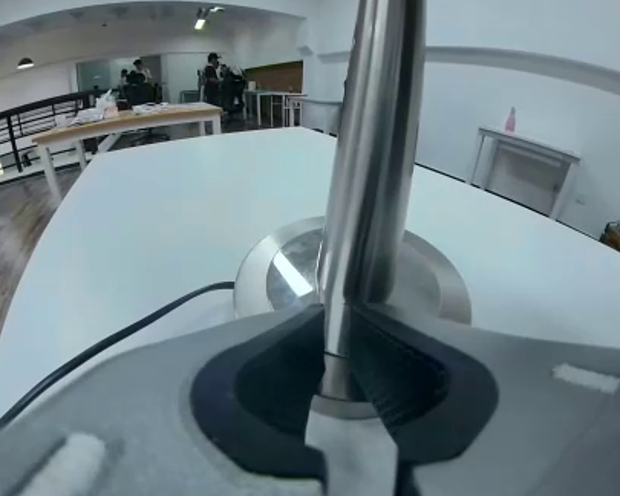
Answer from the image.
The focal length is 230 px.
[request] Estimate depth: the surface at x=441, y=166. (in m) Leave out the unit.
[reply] 2.28
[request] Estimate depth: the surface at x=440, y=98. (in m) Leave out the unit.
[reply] 1.90
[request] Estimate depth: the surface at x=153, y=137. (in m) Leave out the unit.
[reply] 3.27
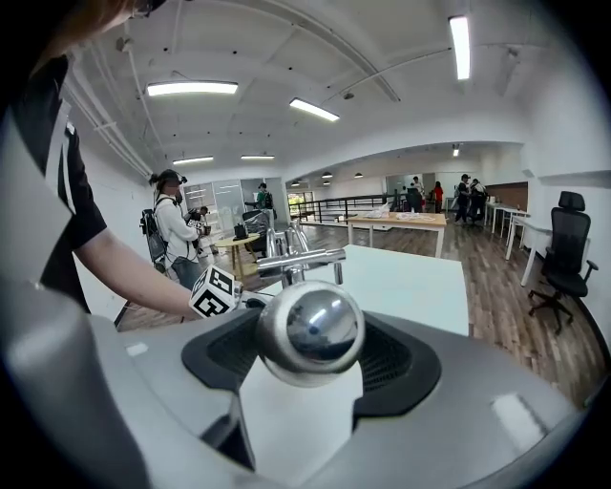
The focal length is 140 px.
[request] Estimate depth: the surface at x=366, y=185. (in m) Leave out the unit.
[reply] 5.58
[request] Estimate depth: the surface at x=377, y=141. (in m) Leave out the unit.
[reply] 3.14
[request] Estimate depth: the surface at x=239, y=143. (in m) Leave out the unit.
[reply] 4.46
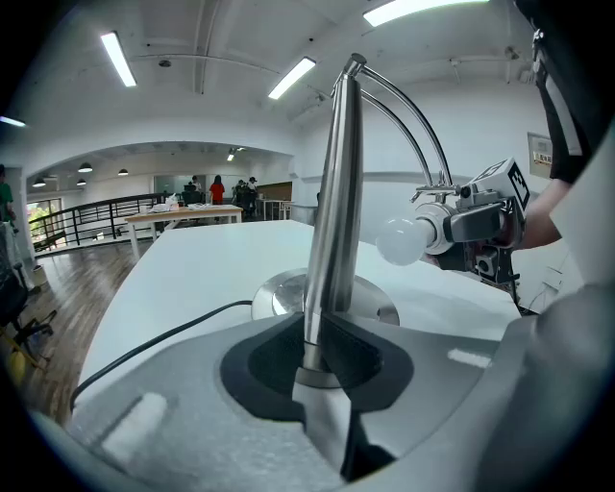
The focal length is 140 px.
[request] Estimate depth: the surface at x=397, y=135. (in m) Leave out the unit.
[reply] 1.84
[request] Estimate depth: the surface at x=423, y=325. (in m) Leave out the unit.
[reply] 0.16
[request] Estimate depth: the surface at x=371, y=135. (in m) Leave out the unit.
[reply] 2.18
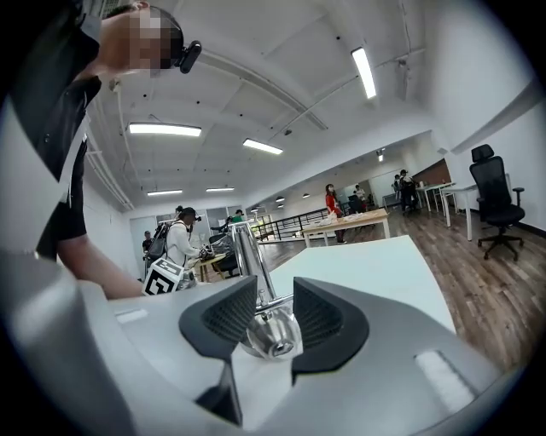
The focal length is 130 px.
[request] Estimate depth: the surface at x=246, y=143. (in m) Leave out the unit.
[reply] 2.55
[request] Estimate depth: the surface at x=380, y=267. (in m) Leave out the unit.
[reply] 0.34
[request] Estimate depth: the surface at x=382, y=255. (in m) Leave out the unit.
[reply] 0.41
